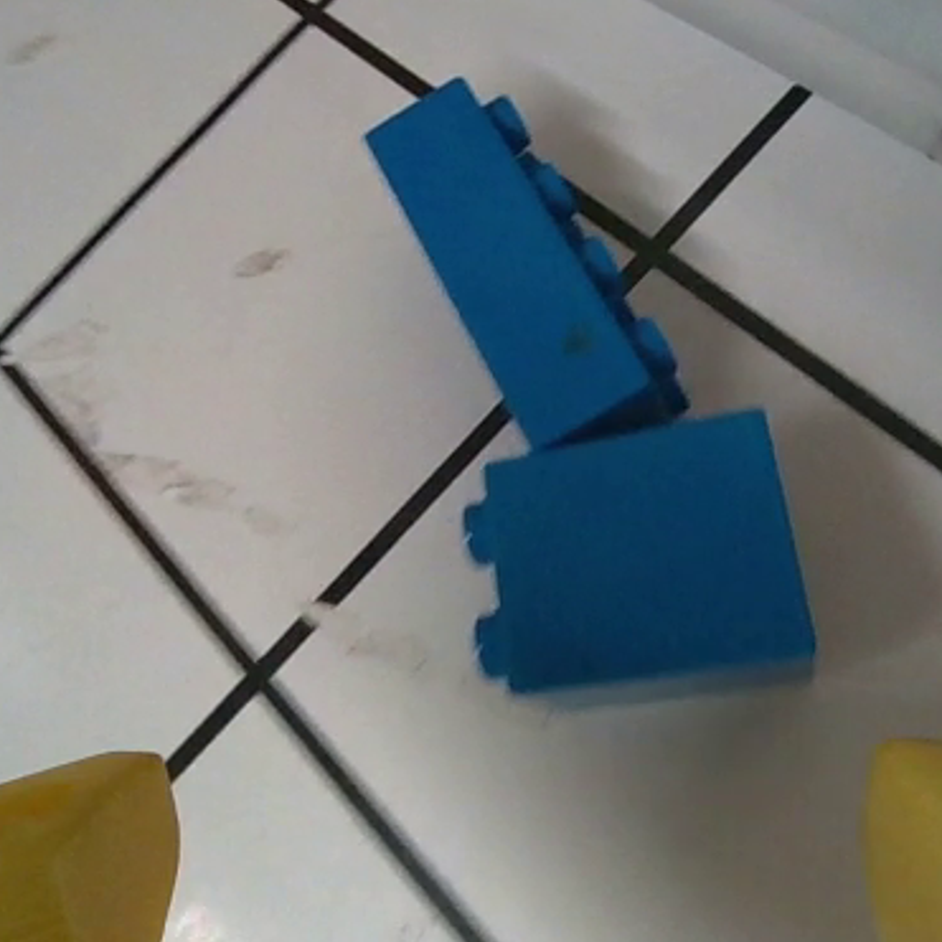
Input: What's the z-distance of the blue brick at pixel 582,369 from the camera?
Output: about 138 mm
Input: To grasp the blue brick at pixel 582,369, what opening width is needed?
Output: about 22 mm
